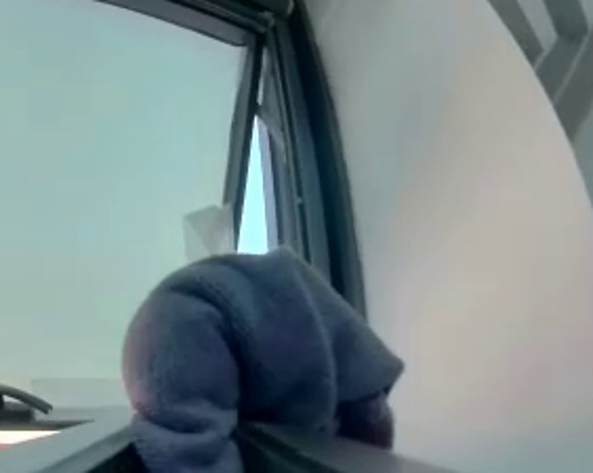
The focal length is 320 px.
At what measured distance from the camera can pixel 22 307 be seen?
1.195 feet

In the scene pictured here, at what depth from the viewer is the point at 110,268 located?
46.0 centimetres

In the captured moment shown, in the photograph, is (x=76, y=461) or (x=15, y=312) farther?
(x=15, y=312)

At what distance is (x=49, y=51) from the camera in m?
0.38

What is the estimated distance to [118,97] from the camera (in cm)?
46.3

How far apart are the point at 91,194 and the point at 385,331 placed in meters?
0.47

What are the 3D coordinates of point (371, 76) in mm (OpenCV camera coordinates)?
(110, -217, 430)

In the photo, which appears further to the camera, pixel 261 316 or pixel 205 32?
pixel 205 32

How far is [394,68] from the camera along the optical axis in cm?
40.0

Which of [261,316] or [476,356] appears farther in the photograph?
[476,356]

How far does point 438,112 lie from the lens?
0.35 m

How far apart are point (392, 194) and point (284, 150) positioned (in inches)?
7.32

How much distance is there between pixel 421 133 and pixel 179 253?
417mm

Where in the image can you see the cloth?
[238, 371]

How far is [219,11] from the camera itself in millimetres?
488

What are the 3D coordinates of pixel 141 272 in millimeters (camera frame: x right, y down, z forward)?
(-261, 61, 495)

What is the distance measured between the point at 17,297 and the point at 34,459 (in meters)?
0.49

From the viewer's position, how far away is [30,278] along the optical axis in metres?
0.38
